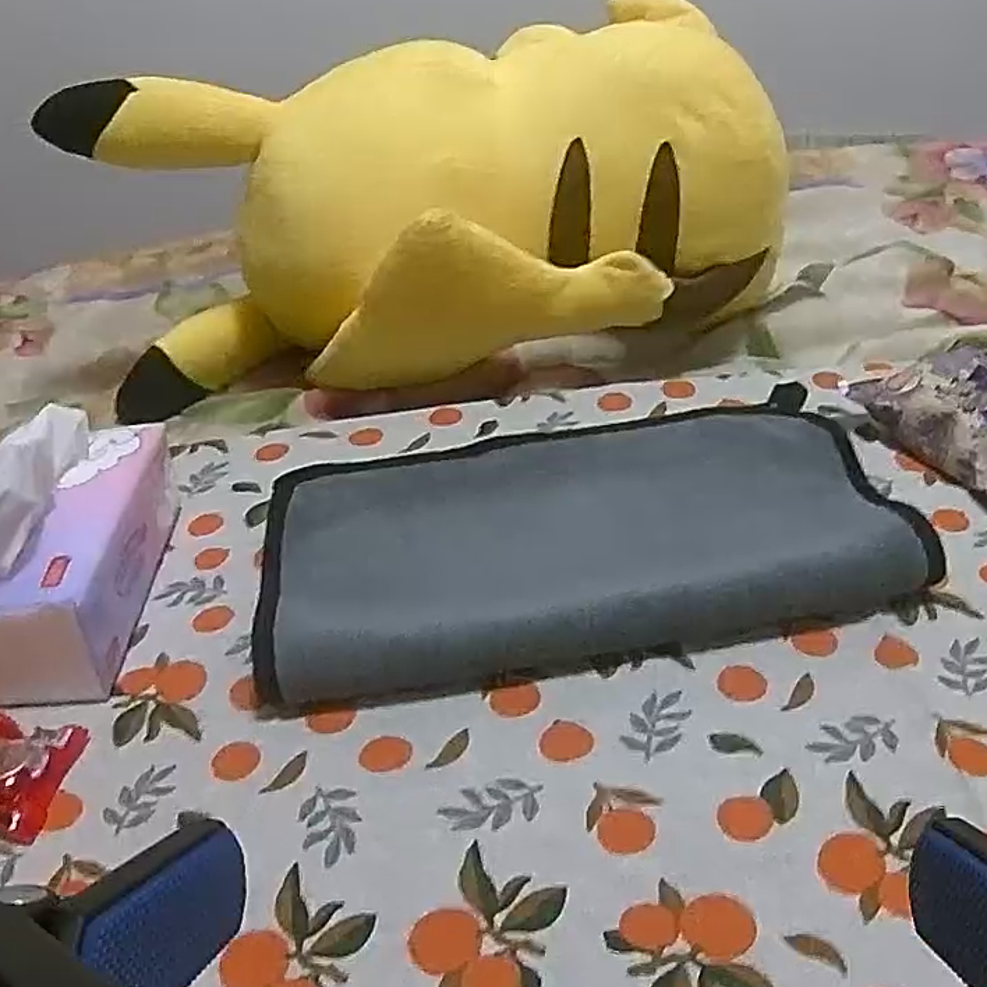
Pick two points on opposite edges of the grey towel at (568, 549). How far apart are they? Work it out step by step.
Physical size ~ 30.7 cm
Opposite edges: (258, 602), (886, 495)
Size in the image = sqrt((886 - 258)**2 + (602 - 495)**2) = 637 px
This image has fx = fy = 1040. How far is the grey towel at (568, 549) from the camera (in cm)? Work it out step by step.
Distance from the camera = focal length * physical size / size in the image = 1040 * 30.7 / 637 = 50.1 cm
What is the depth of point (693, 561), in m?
0.46
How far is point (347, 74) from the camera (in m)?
0.63
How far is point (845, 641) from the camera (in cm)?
44.1
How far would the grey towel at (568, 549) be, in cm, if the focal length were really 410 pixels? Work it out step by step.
Distance from the camera = focal length * physical size / size in the image = 410 * 30.7 / 637 = 19.8 cm
